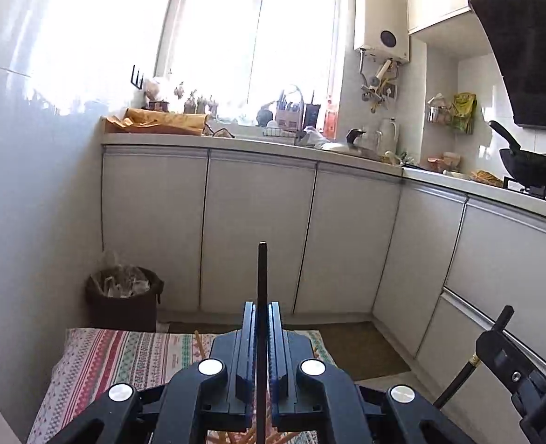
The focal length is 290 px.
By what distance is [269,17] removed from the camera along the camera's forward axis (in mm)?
1482

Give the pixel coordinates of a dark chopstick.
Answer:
(262, 347)

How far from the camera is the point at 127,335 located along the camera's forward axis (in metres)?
0.559

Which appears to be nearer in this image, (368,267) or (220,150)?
(220,150)

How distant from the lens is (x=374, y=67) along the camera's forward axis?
4.890 ft

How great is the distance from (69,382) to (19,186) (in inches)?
15.93

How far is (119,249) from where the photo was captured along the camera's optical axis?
982 mm

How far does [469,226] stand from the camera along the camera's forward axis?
76.8 cm

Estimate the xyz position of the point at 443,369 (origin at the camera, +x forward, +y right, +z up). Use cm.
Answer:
(77.5, 59.9, -49.8)

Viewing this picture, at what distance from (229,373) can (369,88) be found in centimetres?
176.8

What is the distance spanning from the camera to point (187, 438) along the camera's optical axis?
0.048m

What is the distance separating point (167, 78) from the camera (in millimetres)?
1427

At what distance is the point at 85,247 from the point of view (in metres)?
0.798

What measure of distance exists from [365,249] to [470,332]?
0.584 m

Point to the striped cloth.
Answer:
(110, 365)

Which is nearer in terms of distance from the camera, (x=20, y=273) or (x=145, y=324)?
(x=20, y=273)

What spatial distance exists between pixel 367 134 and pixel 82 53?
1433 millimetres

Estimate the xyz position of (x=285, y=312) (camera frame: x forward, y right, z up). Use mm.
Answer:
(1197, 56, -388)

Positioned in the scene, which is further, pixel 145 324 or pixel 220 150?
pixel 220 150
